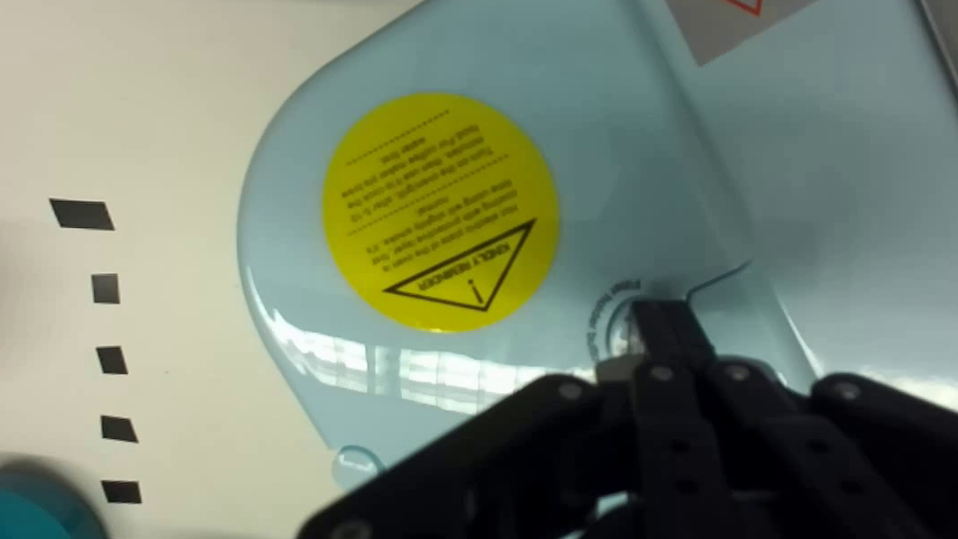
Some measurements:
the round yellow sticker span across = 6.7 centimeters
the round yellow sticker depth = 18.1 centimeters
